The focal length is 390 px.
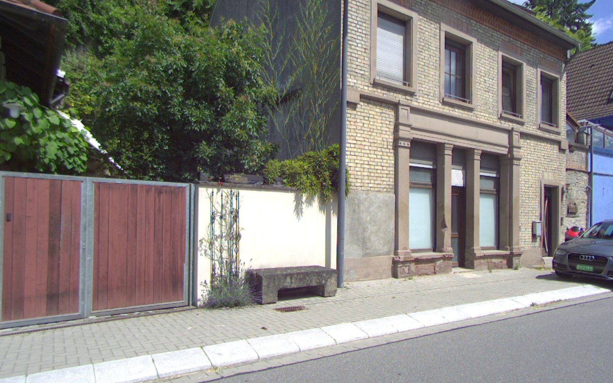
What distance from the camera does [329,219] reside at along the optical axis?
26.3 feet

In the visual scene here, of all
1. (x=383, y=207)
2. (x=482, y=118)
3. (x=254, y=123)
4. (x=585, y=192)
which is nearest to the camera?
(x=254, y=123)

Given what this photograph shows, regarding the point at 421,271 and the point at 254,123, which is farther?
the point at 421,271

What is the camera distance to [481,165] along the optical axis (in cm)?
1159

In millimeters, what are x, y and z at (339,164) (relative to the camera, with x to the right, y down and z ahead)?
(641, -508, 7769)

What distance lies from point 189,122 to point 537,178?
35.8ft

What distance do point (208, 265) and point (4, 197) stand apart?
2877 mm

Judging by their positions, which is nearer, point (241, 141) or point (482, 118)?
point (241, 141)

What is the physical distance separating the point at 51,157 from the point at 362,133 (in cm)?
665

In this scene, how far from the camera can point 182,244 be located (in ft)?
20.5

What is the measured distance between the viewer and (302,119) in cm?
920

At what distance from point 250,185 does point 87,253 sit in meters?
2.73

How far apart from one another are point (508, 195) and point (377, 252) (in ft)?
17.5

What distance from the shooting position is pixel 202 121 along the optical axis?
7429mm

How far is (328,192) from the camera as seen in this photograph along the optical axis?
8.04 meters

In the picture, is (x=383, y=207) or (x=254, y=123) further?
(x=383, y=207)

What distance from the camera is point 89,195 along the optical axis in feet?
17.9

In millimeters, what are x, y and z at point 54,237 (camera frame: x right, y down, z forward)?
(-3404, 593, 5212)

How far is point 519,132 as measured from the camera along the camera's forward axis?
40.1 ft

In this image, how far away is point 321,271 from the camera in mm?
6920

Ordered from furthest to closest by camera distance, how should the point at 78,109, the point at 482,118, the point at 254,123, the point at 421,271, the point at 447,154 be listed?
the point at 78,109
the point at 482,118
the point at 447,154
the point at 421,271
the point at 254,123

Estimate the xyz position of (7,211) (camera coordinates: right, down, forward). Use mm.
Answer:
(-3786, 250, 4881)

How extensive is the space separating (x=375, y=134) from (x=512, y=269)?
5265mm
